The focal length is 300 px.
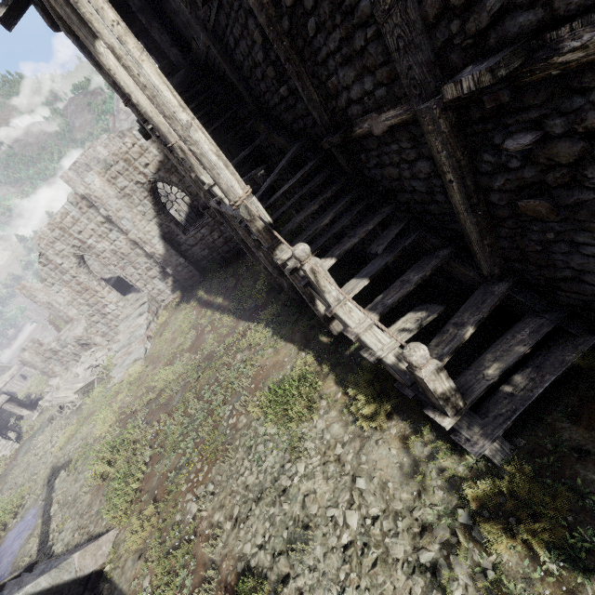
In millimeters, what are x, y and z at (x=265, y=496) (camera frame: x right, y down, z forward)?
(-585, 3637, 5426)

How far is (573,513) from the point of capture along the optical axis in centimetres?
310

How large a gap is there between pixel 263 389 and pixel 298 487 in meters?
2.83

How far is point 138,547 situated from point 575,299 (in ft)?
30.0

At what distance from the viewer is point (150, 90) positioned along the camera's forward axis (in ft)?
14.6

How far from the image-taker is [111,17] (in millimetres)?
4066

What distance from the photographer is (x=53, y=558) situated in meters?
7.80

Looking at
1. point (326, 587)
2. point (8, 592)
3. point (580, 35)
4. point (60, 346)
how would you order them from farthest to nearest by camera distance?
point (60, 346) → point (8, 592) → point (326, 587) → point (580, 35)

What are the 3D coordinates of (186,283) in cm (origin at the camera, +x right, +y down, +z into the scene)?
(-668, -87, 1789)

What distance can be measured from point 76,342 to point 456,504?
23678mm

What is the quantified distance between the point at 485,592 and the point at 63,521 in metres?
11.7

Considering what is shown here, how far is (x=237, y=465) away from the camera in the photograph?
640cm

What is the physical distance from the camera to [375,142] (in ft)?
15.4

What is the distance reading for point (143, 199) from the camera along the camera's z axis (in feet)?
50.7

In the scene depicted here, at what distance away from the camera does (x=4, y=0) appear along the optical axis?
6.08 m

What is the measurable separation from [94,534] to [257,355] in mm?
6151

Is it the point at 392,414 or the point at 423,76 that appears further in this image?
the point at 392,414

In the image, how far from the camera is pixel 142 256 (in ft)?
56.6

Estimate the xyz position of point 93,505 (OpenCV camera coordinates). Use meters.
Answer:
(-6.03, 6.14, 8.79)

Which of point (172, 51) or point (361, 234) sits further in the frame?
point (172, 51)

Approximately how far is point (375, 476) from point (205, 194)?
8.58 m

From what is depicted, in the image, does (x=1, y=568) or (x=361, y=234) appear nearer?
(x=361, y=234)

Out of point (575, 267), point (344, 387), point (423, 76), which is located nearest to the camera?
point (423, 76)
